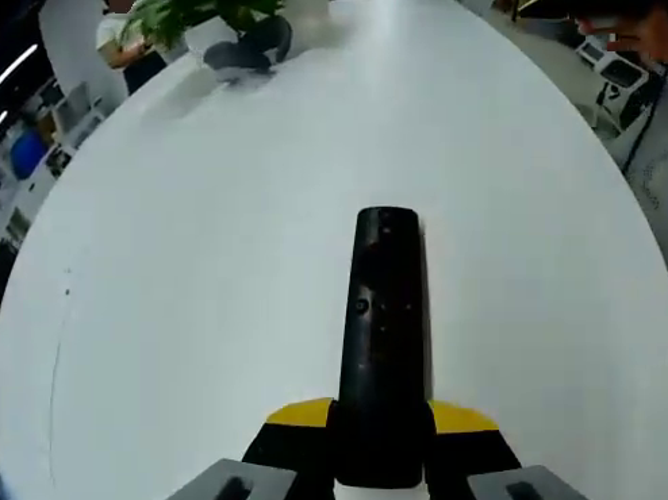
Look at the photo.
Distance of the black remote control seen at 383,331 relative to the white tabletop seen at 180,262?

16.9 centimeters

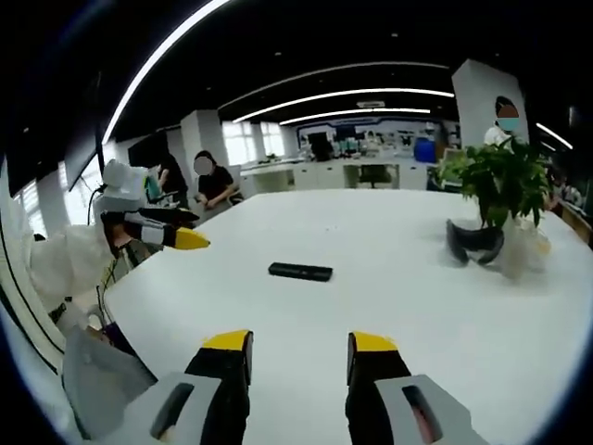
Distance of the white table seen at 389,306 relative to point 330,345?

12.8 centimeters

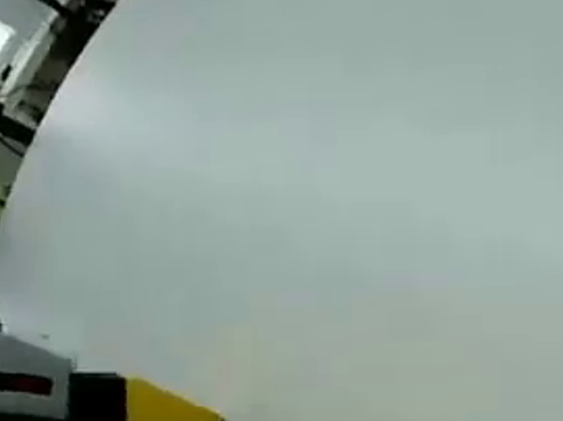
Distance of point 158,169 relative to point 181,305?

10.8 centimeters

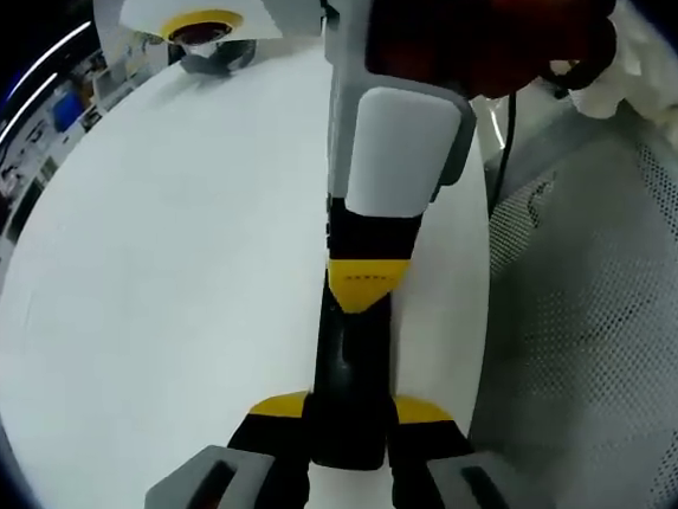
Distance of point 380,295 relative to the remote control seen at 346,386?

5.1 centimeters

